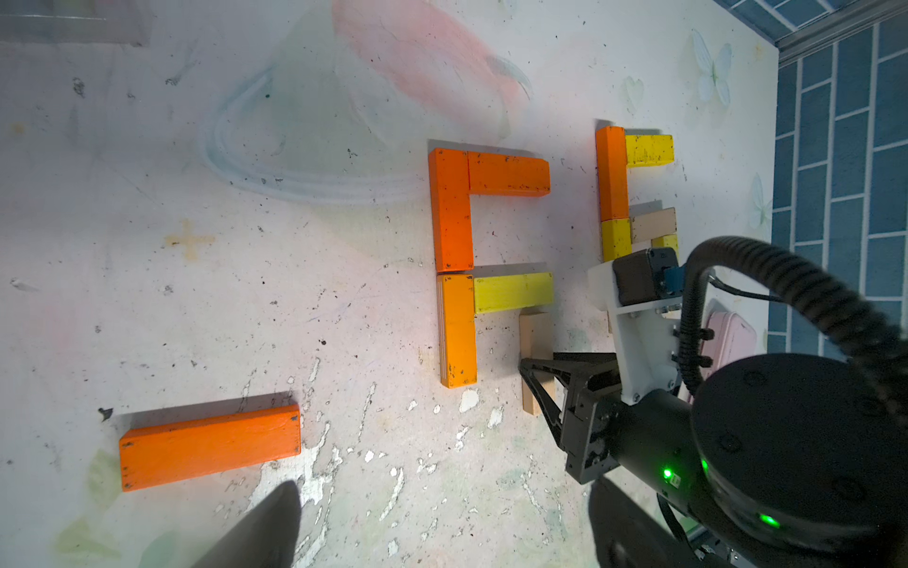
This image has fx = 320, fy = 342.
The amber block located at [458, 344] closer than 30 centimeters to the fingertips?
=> yep
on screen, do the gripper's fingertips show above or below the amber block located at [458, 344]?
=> below
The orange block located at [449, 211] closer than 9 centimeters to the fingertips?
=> nope
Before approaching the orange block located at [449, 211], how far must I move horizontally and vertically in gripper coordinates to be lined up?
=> right 0.4 centimeters / up 3.6 centimeters
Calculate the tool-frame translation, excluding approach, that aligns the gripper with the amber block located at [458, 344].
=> right 1.2 centimeters / down 5.8 centimeters
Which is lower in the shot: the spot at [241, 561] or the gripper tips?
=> the spot at [241, 561]
